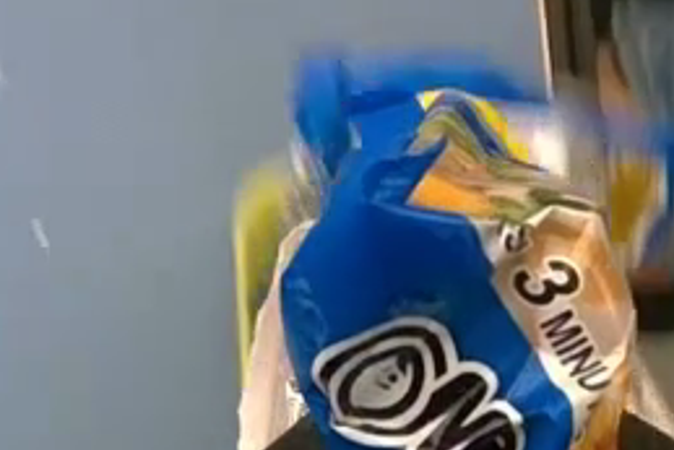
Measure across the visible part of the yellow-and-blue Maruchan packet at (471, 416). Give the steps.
Real size ≈ 2.9 cm
Opposite edges: (313, 416), (620, 416)
Apparent size = 620 - 313 = 307 px
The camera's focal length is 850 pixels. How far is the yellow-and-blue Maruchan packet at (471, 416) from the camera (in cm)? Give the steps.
Depth = focal length × real size / apparent size = 850 × 2.9 / 307 = 8.0 cm
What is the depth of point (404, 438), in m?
0.08
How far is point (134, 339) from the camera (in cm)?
29.0
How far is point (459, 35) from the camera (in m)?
0.33
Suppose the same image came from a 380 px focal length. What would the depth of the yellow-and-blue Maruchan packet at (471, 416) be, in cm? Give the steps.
Depth = focal length × real size / apparent size = 380 × 2.9 / 307 = 3.6 cm
